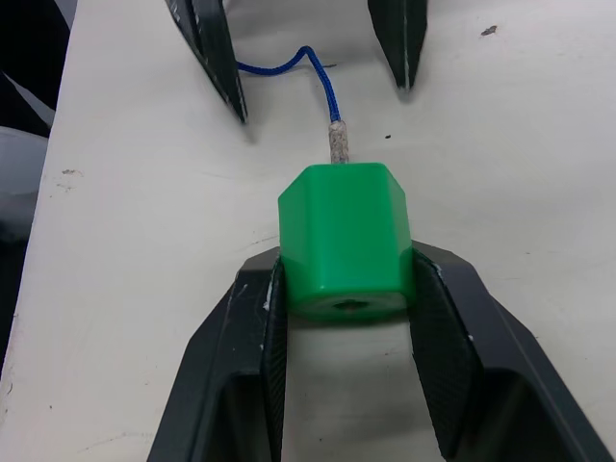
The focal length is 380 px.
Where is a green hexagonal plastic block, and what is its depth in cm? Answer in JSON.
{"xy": [345, 235], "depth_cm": 7.8}
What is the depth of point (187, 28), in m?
0.10
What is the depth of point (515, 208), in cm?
10.2
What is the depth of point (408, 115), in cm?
11.8
